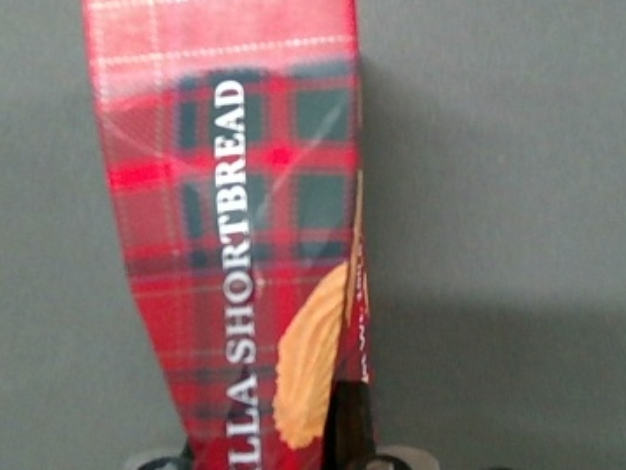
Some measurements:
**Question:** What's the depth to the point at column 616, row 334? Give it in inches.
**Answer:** 8 inches

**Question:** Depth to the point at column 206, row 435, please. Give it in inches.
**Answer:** 4 inches

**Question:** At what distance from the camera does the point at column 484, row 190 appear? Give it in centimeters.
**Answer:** 20 centimeters

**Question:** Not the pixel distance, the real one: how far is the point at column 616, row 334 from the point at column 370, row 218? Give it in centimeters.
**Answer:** 8 centimeters

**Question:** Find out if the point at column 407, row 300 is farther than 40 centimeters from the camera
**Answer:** no

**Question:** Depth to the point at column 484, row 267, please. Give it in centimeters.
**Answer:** 20 centimeters

